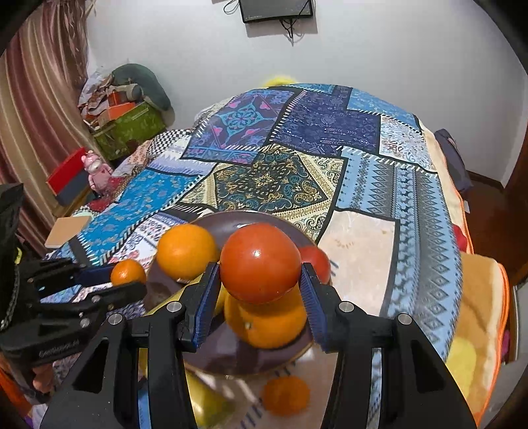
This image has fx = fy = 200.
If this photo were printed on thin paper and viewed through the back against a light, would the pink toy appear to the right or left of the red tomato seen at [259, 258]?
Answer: right
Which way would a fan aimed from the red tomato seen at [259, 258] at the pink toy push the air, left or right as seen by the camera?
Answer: left
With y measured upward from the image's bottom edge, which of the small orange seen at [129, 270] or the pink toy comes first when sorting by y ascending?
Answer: the small orange
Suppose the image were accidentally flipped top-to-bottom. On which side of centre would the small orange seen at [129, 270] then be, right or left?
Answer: left
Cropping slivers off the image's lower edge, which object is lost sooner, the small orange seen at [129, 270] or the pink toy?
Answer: the small orange
